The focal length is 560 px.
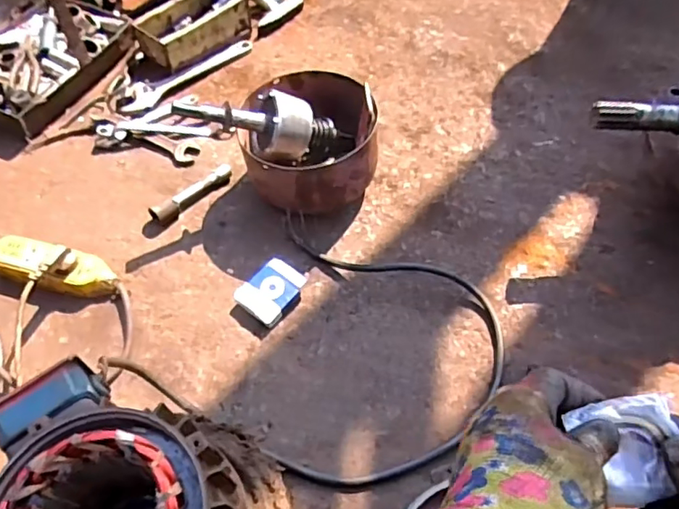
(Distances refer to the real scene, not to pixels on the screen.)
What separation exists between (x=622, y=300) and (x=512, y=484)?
589 millimetres

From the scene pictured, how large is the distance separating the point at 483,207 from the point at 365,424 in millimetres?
390

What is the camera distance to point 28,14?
110.8cm

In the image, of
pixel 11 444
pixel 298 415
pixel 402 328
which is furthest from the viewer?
pixel 402 328

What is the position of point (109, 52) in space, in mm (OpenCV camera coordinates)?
(-422, -370, 1026)

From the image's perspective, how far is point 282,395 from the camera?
713 mm

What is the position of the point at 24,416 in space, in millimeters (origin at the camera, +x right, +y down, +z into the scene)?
(-270, 139, 479)

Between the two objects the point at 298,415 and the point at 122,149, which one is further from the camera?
the point at 122,149

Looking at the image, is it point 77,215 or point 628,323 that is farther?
point 77,215

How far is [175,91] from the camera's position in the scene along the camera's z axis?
1.015m

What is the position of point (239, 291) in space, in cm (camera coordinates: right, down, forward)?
(-13.9, 5.1, 78.1)

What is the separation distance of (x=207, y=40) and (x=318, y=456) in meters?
0.770

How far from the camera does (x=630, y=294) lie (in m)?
0.777

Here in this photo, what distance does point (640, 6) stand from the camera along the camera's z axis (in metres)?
1.143

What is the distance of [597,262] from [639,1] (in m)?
0.681

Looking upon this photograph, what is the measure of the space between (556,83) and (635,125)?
1.192 feet

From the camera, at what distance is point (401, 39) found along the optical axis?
3.625 feet

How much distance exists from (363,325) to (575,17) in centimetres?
81.5

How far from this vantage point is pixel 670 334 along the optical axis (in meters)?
0.747

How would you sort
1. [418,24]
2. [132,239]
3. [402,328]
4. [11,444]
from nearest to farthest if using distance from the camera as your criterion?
1. [11,444]
2. [402,328]
3. [132,239]
4. [418,24]

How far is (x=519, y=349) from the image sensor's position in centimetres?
74.7

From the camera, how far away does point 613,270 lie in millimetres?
801

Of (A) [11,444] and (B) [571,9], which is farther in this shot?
(B) [571,9]
